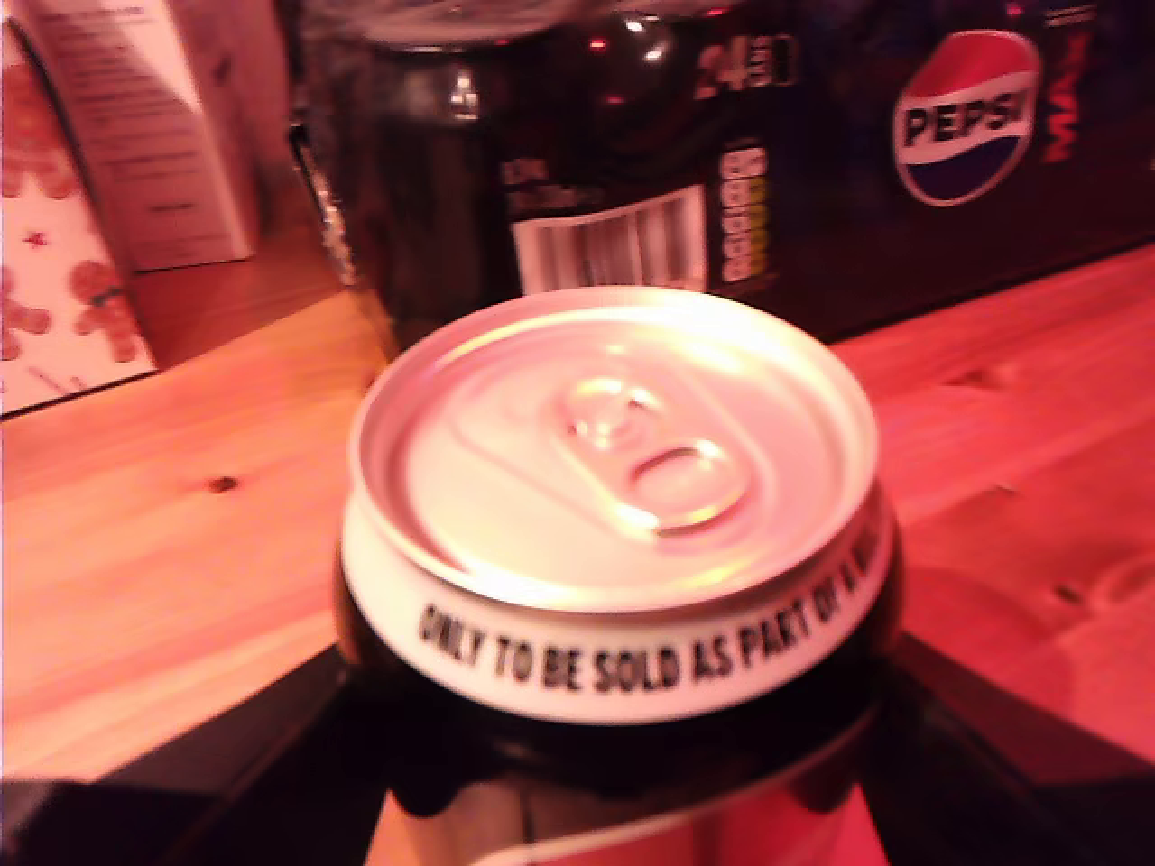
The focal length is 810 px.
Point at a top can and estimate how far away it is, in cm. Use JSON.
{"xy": [591, 450], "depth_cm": 8.1}
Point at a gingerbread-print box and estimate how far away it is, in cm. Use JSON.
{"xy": [74, 341], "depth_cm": 29.2}
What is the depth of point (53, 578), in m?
0.232
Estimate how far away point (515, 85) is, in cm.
20.9
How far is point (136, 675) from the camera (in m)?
0.204
